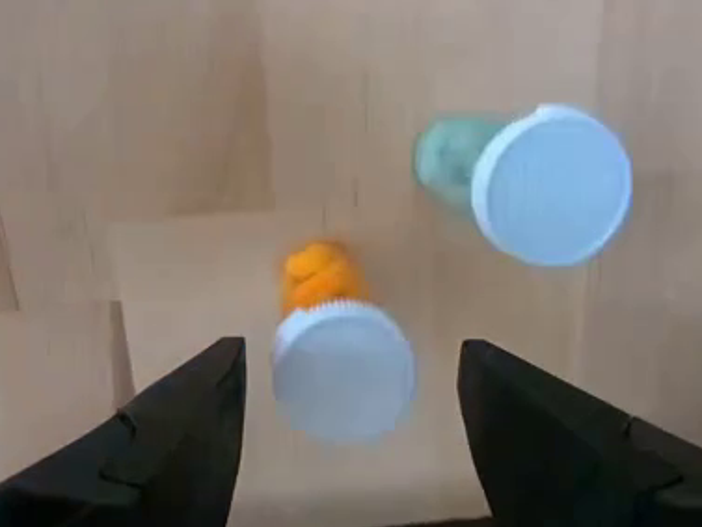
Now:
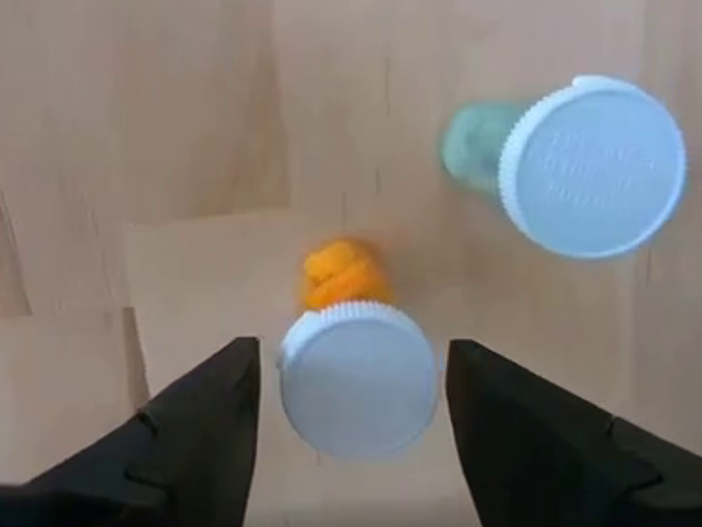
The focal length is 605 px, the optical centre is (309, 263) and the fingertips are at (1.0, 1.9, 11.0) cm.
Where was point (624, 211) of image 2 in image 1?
[579, 225]
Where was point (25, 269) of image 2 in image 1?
[14, 264]
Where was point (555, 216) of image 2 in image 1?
[521, 229]
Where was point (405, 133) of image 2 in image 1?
[380, 144]
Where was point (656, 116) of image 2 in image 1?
[607, 143]
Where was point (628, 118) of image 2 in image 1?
[583, 143]
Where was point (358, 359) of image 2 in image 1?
[342, 353]
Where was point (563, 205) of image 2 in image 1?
[527, 219]
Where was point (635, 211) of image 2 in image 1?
[588, 225]
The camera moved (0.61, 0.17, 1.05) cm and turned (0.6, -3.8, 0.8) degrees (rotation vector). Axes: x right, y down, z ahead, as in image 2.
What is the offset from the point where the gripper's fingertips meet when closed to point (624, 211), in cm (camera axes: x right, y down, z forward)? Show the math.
In image 1: (579, 225)
Lens distortion: small
Corrected for the turn = (579, 225) rotated by (-0.6, 3.8, -0.8) degrees = (628, 226)
Disparity in y = 226 − 211 = 15 px
Pixels from centre = 226 − 263 = -37 px
Depth = (focal length × move down − pixels from centre × move ahead) / disparity = (605 × 0.17 − (-37) × 1.05) / 15 = (102.85 − (-38.85)) / 15 = 141.7 / 15 = 9.4 cm
Right of the camera = (x − centre x) × depth / focal length = (624 − 309) × 9.4 / 605 = 4.9 cm
Down from the camera = (y − centre y) × depth / focal length = (211 − 263) × 9.4 / 605 = -0.8 cm
From the fingertips = (right, down, depth) − fingertips = (4.9, -0.8, 9.4) − (1.0, 1.9, 11.0) = (3.9, -2.7, -1.6) cm
If I closed now, would that point be between the fingertips? no
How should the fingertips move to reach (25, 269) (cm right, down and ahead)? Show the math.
In image 1: (14, 264)
Lens distortion: small
Corrected for the turn = (14, 264) rotated by (-0.6, 3.8, -0.8) degrees = (62, 274)
Disparity in x = 62 − 25 = 37 px
Pixels from centre = 62 − 309 = -247 px
Depth = (focal length × move right − pixels from centre × move ahead) / disparity = (605 × 0.61 − (-247) × 1.05) / 37 = (369.05 − (-259.35)) / 37 = 628.4 / 37 = 17.0 cm
Right of the camera = (x − centre x) × depth / focal length = (25 − 309) × 17.0 / 605 = -8.0 cm
Down from the camera = (y − centre y) × depth / focal length = (269 − 263) × 17.0 / 605 = 0.2 cm
From the fingertips = (right, down, depth) − fingertips = (-8.0, 0.2, 17.0) − (1.0, 1.9, 11.0) = (-9.0, -1.7, 6.0) cm
If I closed now, would that point be between the fingertips? no
